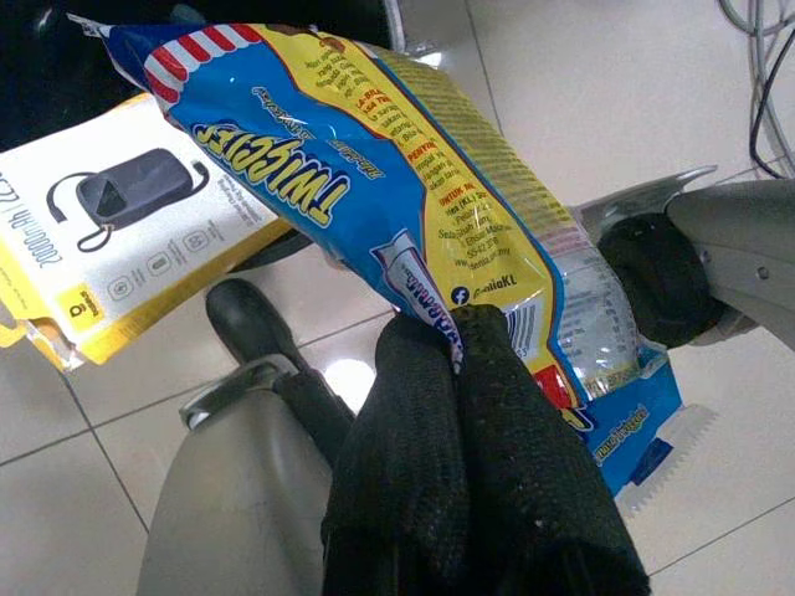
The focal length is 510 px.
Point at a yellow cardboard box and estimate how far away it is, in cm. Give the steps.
Pixel: (137, 237)
Opposite edges: (39, 139), (165, 314)
Size in the image = √((165 - 39)² + (314 - 139)²) = 216 px
Real size ≈ 10.4 cm
Distance = focal length · real size / size in the image = 510 · 10.4 / 216 = 24.6 cm
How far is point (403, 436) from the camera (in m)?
0.06
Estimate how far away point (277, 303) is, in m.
0.59
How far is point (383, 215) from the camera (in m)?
0.10
